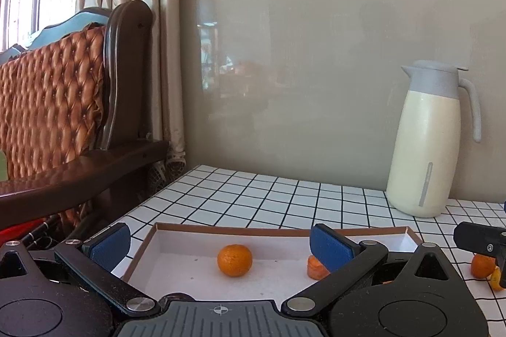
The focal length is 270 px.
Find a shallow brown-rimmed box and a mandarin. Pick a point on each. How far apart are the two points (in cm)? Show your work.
Shallow brown-rimmed box: pixel (185, 258), depth ≈ 32.1 cm
Mandarin: pixel (235, 260), depth ≈ 28.2 cm
Difference in the image plane ≈ 6.1 cm
Depth difference = 32.1 - 28.2 = 3.9 cm
Total distance = √(difference in the image plane² + depth difference²) = √(6.1² + 3.9²) = 7.2 cm
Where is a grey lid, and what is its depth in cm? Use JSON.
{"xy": [433, 80], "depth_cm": 33.4}
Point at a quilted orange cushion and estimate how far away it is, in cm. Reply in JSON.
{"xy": [38, 97], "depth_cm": 61.0}
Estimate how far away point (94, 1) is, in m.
0.599
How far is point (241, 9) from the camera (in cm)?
55.3
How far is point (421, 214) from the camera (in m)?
0.381
